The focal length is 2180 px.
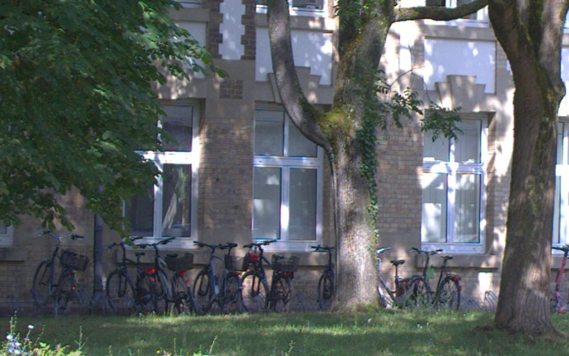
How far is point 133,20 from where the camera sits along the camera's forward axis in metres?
20.2

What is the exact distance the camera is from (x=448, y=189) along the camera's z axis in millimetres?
35811

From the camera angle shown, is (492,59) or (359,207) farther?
(492,59)

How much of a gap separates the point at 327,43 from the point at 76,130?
15747 millimetres

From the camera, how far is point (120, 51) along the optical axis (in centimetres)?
2050

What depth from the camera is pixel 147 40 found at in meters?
19.4

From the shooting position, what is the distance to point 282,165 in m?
34.7

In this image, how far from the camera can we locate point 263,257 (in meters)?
31.5

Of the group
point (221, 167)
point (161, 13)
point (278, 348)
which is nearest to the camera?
point (278, 348)

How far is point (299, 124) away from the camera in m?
34.8

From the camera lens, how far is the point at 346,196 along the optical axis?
3455cm

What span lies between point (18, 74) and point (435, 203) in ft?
48.6

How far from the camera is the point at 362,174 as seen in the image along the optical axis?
28274 millimetres

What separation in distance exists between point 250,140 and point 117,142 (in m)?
14.2

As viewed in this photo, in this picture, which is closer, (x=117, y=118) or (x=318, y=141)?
(x=117, y=118)

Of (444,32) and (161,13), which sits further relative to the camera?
(444,32)

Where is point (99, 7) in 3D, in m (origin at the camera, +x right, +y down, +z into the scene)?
(-1.60, -1.46, 18.99)

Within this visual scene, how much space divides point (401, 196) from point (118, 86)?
50.9ft

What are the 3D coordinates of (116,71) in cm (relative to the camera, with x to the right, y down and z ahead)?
(-151, -95, 1970)

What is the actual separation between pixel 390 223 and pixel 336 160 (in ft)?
22.6

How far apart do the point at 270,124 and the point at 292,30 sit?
1497 millimetres

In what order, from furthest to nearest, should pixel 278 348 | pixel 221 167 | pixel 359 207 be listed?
pixel 221 167 > pixel 359 207 > pixel 278 348

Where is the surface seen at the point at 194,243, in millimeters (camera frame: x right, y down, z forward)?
(-1292, 927, 31330)
